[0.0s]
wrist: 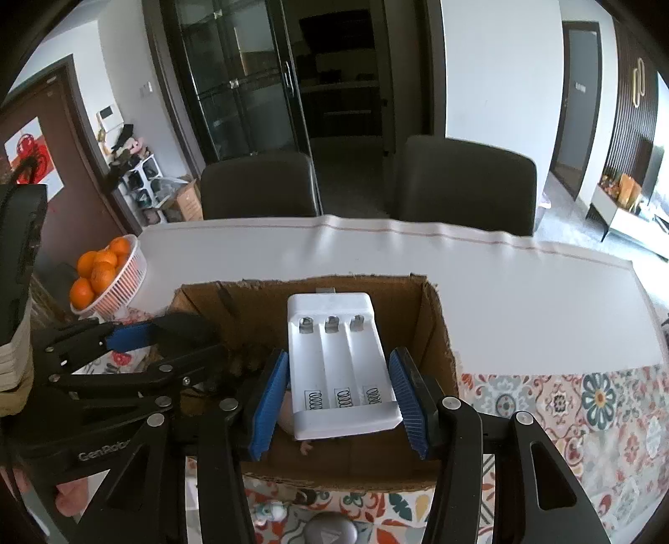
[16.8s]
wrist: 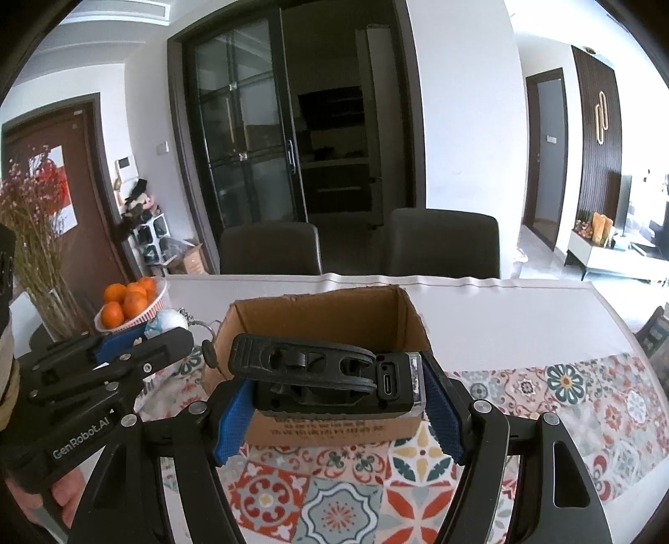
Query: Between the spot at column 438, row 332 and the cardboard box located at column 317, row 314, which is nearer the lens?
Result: The cardboard box located at column 317, row 314.
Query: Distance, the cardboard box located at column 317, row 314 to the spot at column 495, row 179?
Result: Approx. 134.6 centimeters.
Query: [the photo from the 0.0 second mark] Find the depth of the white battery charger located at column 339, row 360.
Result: Approx. 12.2 centimeters.
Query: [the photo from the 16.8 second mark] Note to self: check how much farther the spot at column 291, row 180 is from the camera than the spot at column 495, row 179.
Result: Approx. 33.5 centimeters.
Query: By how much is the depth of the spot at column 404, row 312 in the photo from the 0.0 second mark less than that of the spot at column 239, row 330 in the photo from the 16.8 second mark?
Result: 12.3 centimeters.
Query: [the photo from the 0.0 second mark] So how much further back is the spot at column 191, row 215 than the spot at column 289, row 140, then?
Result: Approx. 27.7 centimeters.
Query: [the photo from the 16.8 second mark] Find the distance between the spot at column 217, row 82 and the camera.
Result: Approx. 115.6 centimeters.
